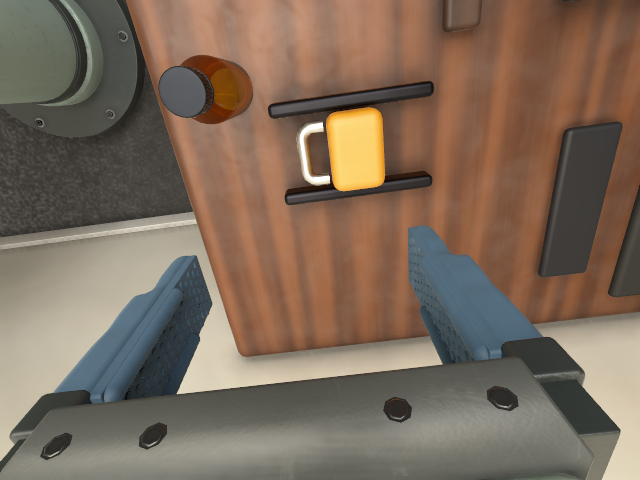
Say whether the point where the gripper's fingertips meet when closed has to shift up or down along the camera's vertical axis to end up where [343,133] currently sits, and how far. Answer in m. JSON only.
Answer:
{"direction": "up", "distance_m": 0.109}

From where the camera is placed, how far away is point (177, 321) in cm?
12.4

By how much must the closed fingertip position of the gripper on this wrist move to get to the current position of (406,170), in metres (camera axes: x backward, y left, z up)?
(-0.223, -0.106, 0.092)

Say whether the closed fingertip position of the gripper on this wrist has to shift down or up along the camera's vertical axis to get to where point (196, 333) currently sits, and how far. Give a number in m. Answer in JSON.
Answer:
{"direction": "down", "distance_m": 0.026}

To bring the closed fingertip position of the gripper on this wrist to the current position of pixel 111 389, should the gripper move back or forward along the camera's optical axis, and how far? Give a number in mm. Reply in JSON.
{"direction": "back", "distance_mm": 69}

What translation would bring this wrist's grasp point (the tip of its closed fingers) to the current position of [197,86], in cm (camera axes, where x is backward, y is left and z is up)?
(-6.3, 7.4, 11.4)

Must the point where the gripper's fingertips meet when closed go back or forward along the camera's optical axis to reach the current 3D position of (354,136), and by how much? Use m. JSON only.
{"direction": "forward", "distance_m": 0.146}

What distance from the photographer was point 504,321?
0.277 ft

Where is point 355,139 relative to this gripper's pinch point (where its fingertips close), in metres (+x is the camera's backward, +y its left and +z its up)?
(-0.147, -0.039, 0.105)

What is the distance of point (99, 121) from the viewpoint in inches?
38.45

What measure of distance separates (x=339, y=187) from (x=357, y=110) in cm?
7.2

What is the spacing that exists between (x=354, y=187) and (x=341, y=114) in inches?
2.69

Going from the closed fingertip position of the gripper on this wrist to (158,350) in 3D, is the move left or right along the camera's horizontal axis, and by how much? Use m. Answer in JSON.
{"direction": "left", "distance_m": 0.046}

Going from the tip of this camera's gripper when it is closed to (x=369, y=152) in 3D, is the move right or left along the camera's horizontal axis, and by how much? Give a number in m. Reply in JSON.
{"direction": "right", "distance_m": 0.053}

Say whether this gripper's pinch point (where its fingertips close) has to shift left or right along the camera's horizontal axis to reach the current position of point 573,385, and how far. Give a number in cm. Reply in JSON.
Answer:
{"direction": "right", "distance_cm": 5.9}

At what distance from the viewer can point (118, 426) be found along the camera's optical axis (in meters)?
0.061

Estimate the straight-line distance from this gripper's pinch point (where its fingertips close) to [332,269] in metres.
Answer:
0.280

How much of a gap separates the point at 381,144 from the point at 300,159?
0.080m

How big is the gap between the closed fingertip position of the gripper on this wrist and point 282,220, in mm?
252

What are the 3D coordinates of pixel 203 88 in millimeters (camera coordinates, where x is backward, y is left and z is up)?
(-217, 77, 100)
